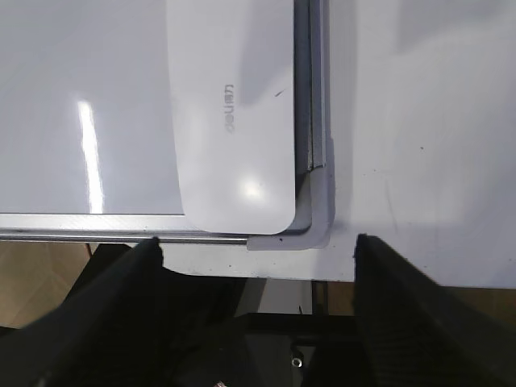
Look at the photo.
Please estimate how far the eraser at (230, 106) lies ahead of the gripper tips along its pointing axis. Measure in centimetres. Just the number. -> 8.7
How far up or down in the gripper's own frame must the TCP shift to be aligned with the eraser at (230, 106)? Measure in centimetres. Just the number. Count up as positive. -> +2.7
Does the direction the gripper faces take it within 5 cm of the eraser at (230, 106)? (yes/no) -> yes
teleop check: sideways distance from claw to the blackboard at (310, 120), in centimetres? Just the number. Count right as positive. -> +3.2
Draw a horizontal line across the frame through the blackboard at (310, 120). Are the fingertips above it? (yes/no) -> no
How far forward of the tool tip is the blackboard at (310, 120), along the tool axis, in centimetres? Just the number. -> 10.7
